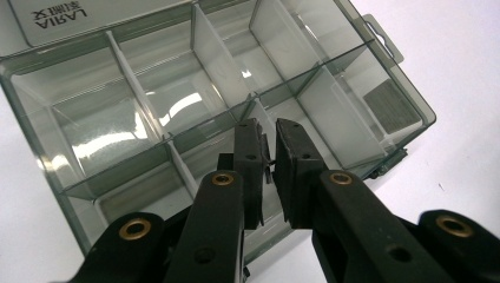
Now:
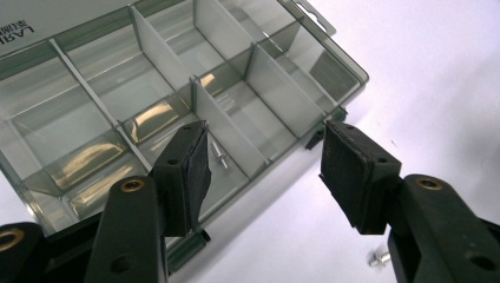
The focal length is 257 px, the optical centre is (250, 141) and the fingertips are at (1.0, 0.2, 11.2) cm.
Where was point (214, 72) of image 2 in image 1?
[273, 90]
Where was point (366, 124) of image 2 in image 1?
[414, 161]
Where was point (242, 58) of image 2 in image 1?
[303, 77]
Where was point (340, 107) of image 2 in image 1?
[401, 149]
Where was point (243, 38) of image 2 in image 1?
[307, 54]
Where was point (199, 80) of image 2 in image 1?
[259, 98]
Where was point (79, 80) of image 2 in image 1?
[127, 74]
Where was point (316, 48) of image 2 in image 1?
[378, 74]
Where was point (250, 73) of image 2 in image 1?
[304, 91]
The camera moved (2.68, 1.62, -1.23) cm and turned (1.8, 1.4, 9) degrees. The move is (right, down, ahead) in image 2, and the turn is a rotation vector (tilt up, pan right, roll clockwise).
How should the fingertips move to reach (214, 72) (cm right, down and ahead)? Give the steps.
Match in image 1: (273, 90)
Lens distortion: small
Without the rotation = (273, 90) rotated by (-1.8, -1.4, -9) degrees = (259, 96)
Parallax in x = 259 - 214 = 45 px
Pixels from centre = 259 - 250 = 9 px
Depth = (focal length * move right - pixels from centre * move ahead) / parallax = (257 * 2.68 - 9 * (-1.23)) / 45 = (688.76 - (-11.07)) / 45 = 699.83 / 45 = 15.6 cm
Right of the camera = (x - centre x) * depth / focal length = (214 - 250) * 15.6 / 257 = -2.2 cm
Down from the camera = (y - centre y) * depth / focal length = (72 - 141) * 15.6 / 257 = -4.2 cm
From the fingertips = (right, down, depth) - fingertips = (-2.2, -4.2, 15.6) - (1.0, 0.2, 11.2) = (-3.2, -4.4, 4.4) cm
If I closed now, would that point be between the fingertips? no
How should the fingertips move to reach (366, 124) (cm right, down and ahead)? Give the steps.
Match in image 1: (414, 161)
Lens distortion: small
Without the rotation = (414, 161) rotated by (-1.8, -1.4, -9) degrees = (407, 144)
Parallax in x = 407 - 366 = 41 px
Pixels from centre = 407 - 250 = 157 px
Depth = (focal length * move right - pixels from centre * move ahead) / parallax = (257 * 2.68 - 157 * (-1.23)) / 41 = (688.76 - (-193.11)) / 41 = 881.87 / 41 = 21.5 cm
Right of the camera = (x - centre x) * depth / focal length = (366 - 250) * 21.5 / 257 = 9.7 cm
Down from the camera = (y - centre y) * depth / focal length = (124 - 141) * 21.5 / 257 = -1.4 cm
From the fingertips = (right, down, depth) - fingertips = (9.7, -1.4, 21.5) - (1.0, 0.2, 11.2) = (8.7, -1.6, 10.3) cm
If I closed now, would that point be between the fingertips? no
